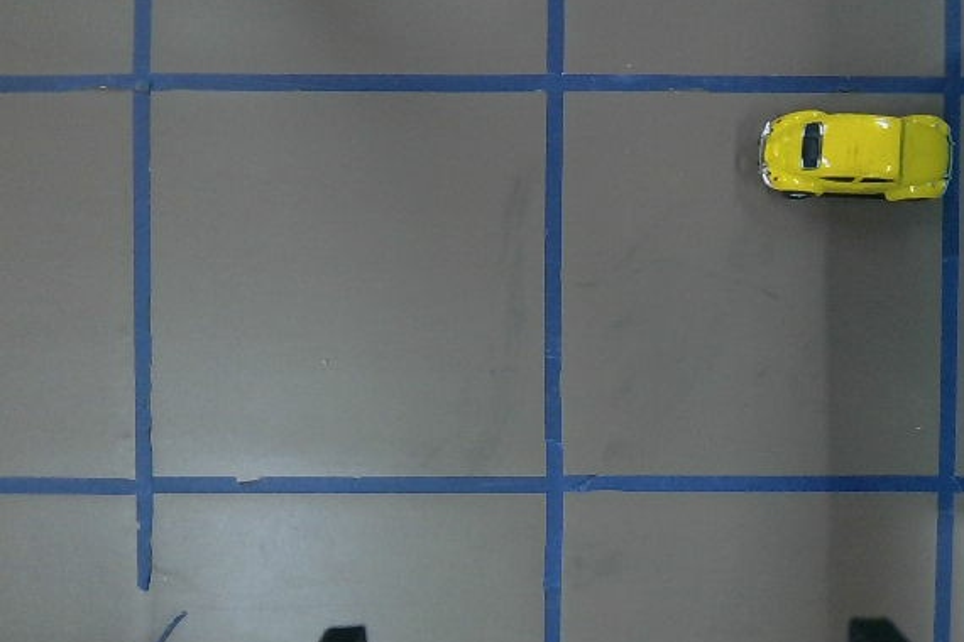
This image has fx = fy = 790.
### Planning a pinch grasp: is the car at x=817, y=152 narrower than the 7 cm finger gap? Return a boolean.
true

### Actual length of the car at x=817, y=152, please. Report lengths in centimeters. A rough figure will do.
approx. 11 cm

